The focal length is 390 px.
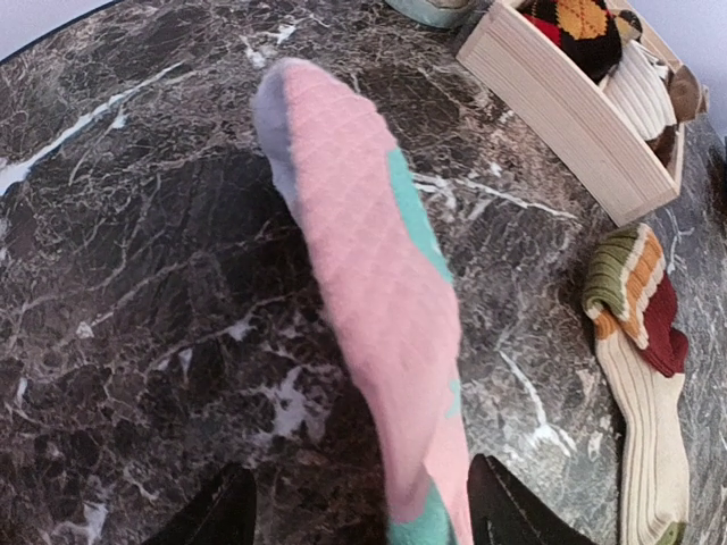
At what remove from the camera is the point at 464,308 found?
168mm

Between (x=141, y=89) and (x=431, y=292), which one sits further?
(x=141, y=89)

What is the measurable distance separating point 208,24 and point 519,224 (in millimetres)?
205

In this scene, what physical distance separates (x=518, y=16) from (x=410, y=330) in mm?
197

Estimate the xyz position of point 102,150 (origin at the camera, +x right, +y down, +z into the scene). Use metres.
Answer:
(-0.110, -0.054, 0.141)

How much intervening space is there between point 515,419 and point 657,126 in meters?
0.203

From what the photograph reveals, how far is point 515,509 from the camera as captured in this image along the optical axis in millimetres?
62

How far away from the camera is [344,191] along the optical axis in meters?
0.096

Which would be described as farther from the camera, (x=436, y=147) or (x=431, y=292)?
(x=436, y=147)

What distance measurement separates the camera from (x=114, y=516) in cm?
10.3

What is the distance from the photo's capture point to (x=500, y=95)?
0.222 m

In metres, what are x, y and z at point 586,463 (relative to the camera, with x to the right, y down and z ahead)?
(0.122, 0.099, 0.163)

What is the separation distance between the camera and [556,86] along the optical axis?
0.191 metres

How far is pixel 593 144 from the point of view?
199mm

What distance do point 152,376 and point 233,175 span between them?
0.087 m

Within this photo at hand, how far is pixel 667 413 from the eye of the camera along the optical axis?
0.598 ft

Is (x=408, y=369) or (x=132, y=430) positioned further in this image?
(x=132, y=430)
